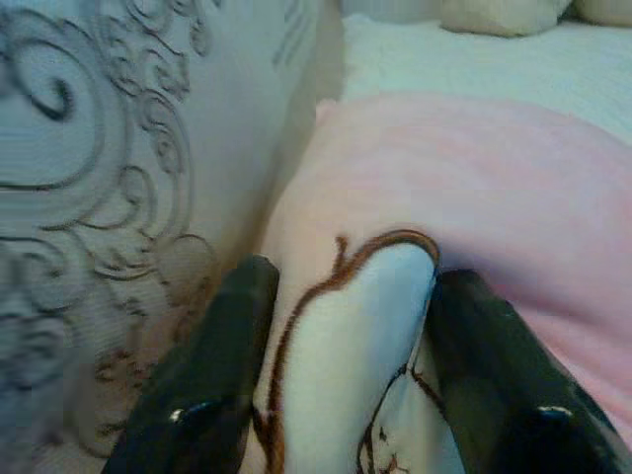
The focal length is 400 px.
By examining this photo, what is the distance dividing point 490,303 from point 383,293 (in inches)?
0.80

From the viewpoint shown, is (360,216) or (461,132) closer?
(360,216)

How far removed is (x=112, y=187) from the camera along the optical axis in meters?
0.109

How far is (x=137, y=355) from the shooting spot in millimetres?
111

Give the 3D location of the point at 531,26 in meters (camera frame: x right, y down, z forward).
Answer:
(0.442, -0.444, 0.829)

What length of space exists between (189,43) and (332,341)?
14.5cm

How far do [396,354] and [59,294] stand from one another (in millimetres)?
75

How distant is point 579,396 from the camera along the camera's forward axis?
6.2cm

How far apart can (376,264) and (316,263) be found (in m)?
0.012

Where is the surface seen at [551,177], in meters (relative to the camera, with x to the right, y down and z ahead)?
(0.070, -0.019, 0.120)

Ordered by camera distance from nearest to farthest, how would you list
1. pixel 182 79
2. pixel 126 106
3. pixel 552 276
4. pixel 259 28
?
pixel 552 276, pixel 126 106, pixel 182 79, pixel 259 28

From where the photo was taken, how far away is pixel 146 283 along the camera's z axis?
0.117m

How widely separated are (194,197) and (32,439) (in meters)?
0.089

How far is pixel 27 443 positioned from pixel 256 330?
5.6 cm

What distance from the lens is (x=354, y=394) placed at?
0.072 meters

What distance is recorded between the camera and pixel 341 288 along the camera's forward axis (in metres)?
0.075

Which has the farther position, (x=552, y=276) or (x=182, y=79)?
(x=182, y=79)

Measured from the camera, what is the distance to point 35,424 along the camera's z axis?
8.3 cm

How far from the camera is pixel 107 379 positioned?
0.329ft

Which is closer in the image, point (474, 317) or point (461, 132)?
point (474, 317)

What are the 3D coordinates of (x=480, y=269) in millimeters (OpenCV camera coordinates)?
(36, 7, 90)

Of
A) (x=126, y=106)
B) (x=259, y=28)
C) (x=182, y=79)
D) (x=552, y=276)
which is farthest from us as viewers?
(x=259, y=28)

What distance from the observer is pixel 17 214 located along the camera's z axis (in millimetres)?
83
